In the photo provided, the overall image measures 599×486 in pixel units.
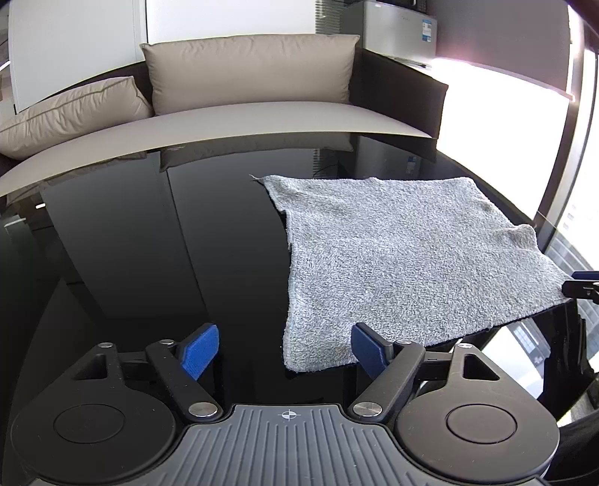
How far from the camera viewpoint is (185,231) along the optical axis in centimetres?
27.9

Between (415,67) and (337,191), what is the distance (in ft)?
5.130

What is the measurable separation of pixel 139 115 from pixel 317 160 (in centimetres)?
107.9

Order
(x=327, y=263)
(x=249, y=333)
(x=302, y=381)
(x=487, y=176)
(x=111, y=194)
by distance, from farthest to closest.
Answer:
1. (x=487, y=176)
2. (x=111, y=194)
3. (x=327, y=263)
4. (x=249, y=333)
5. (x=302, y=381)

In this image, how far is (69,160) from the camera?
632 millimetres

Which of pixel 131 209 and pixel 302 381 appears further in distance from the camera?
pixel 131 209

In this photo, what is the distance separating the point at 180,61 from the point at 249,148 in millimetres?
905

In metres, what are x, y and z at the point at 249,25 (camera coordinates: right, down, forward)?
(-0.207, -1.275, 1.103)

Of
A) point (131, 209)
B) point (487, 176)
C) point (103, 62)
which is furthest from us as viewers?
point (103, 62)

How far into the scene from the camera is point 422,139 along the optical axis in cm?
57.5

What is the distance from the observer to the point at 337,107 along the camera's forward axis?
0.990 meters

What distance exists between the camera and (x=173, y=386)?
0.229 ft

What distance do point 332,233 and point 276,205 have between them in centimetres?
7.6

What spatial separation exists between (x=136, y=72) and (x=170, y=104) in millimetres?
282

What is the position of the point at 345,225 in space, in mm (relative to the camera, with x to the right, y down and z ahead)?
(56, -35, 272)

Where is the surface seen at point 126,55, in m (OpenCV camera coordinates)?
(-0.890, -1.142, 1.036)

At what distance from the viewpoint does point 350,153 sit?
448 millimetres

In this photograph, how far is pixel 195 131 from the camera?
2.300 feet

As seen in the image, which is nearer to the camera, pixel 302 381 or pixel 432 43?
pixel 302 381

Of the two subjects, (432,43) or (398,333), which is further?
(432,43)

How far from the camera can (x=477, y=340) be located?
169 millimetres

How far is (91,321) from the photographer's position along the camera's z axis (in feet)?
0.626

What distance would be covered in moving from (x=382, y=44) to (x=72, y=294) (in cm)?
172.0
